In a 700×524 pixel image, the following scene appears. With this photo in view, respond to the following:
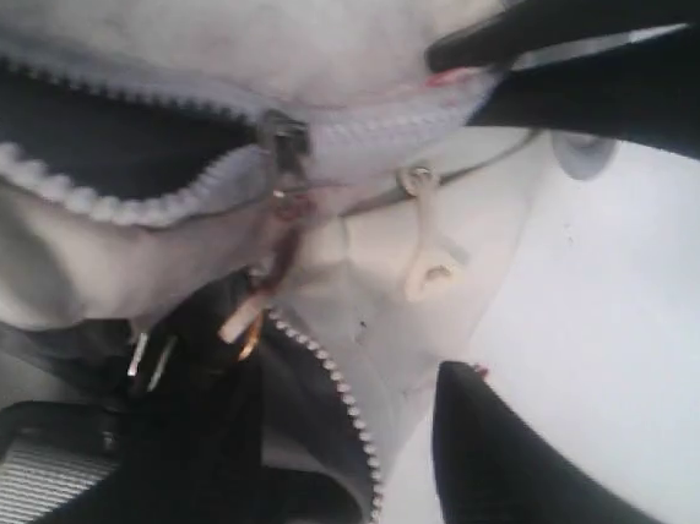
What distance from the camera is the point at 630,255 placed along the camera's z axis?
0.31 m

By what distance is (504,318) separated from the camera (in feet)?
0.87

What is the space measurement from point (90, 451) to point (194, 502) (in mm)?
83

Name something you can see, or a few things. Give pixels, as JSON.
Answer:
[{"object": "slider", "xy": [278, 136]}]

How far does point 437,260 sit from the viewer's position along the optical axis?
214mm

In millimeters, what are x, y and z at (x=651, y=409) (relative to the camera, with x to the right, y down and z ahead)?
(150, 73, 307)

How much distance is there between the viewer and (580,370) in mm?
285

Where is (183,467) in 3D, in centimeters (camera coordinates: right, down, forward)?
(-2.1, 2.6, 7.8)

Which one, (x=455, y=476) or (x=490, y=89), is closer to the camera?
(x=455, y=476)

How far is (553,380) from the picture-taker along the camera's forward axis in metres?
0.28

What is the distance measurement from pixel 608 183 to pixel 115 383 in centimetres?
26.2

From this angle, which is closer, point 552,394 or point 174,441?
point 174,441

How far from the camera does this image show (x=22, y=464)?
13.7 centimetres

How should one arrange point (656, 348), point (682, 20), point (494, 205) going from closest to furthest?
point (682, 20) < point (494, 205) < point (656, 348)

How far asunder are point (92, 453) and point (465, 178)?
0.451 ft

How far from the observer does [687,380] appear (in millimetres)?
325

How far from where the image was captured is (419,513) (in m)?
0.23

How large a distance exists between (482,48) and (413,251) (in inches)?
3.24
